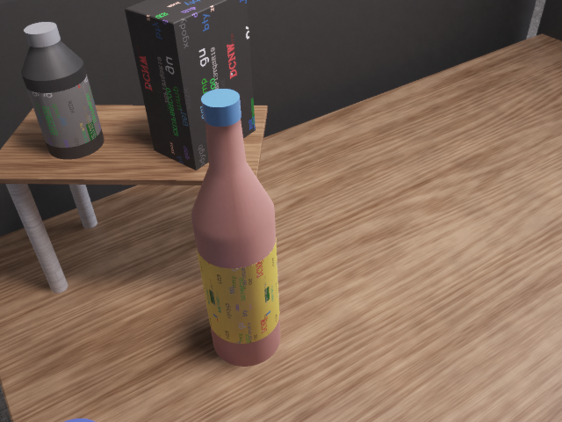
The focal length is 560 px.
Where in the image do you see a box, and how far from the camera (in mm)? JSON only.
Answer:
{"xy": [190, 68], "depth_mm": 505}

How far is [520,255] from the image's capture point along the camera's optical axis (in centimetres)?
71.6

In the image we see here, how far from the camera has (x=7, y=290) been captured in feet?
2.279

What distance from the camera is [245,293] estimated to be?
1.726ft

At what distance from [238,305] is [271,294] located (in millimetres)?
37

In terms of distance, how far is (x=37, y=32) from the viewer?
1.708 ft

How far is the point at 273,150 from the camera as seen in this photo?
91.6cm

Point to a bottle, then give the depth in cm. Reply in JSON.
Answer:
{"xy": [61, 94], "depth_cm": 54.5}

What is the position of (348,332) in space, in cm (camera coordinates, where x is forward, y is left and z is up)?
(63.0, -7.6, -13.7)

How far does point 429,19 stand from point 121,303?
797 mm

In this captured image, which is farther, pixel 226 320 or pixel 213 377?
pixel 213 377

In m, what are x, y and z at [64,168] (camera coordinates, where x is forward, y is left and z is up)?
(0.579, 0.225, 0.044)

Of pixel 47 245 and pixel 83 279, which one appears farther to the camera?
pixel 83 279

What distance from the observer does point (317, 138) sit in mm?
940

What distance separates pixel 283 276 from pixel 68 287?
268 mm

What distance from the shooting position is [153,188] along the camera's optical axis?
0.847 m

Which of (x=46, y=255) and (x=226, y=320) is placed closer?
(x=226, y=320)

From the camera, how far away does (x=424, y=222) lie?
769mm

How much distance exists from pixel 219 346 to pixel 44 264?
9.33 inches
